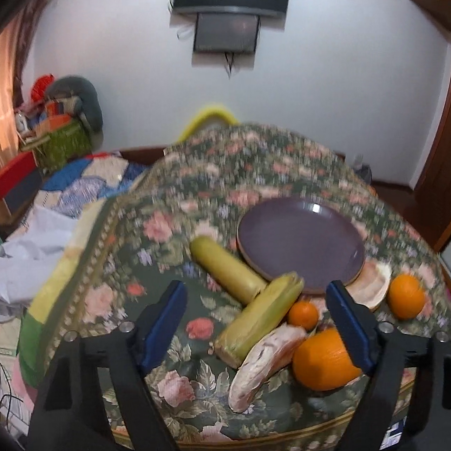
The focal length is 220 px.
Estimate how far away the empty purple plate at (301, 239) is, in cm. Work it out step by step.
Physical size ≈ 18.9 cm
Opposite edges: (240, 221), (362, 267)
Size in the image = √((362 - 240)² + (267 - 221)²) = 130 px
Distance from the camera = focal length · physical size / size in the image = 220 · 18.9 / 130 = 32.0 cm
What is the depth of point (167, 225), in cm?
29.7
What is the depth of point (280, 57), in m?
1.127
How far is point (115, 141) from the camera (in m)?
1.298
